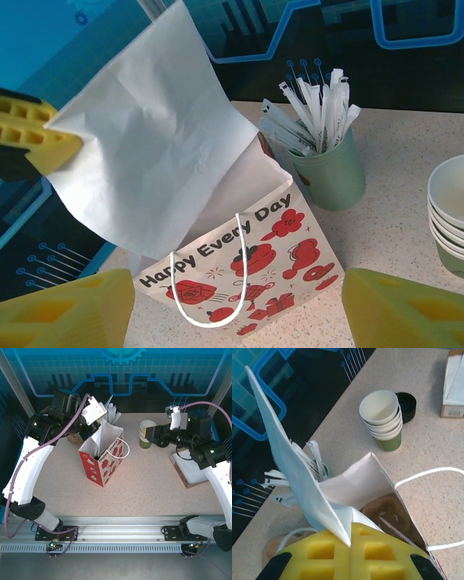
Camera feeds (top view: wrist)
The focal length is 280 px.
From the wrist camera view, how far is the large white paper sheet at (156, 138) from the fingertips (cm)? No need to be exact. 19 centimetres
